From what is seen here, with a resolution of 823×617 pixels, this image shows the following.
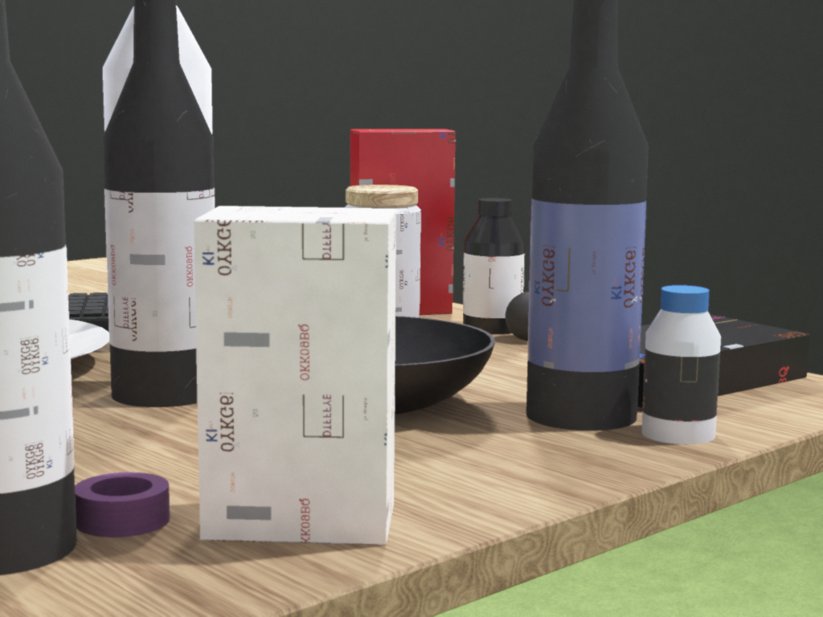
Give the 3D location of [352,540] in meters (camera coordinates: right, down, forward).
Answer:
(-0.030, 0.116, 0.659)

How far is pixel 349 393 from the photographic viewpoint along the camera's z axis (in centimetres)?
64.5

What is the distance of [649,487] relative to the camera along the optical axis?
29.74 inches

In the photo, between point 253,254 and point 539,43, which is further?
point 539,43

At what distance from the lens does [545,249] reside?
2.836ft

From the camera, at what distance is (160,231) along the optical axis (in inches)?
35.33

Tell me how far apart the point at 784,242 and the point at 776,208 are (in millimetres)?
105

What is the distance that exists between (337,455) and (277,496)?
3.7 cm

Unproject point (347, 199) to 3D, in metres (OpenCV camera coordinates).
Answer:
(-0.058, -0.098, 1.189)

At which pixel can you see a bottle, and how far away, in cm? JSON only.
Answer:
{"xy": [681, 369], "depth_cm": 83.4}

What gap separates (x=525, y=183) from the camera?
11.851 feet

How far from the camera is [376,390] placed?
64.4 cm

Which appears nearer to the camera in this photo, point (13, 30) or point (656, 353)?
point (656, 353)

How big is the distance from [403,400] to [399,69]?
2679mm

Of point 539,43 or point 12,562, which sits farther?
point 539,43

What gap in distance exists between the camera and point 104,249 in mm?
3334

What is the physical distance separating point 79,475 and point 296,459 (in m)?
0.179

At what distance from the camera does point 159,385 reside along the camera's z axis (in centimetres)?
91.6
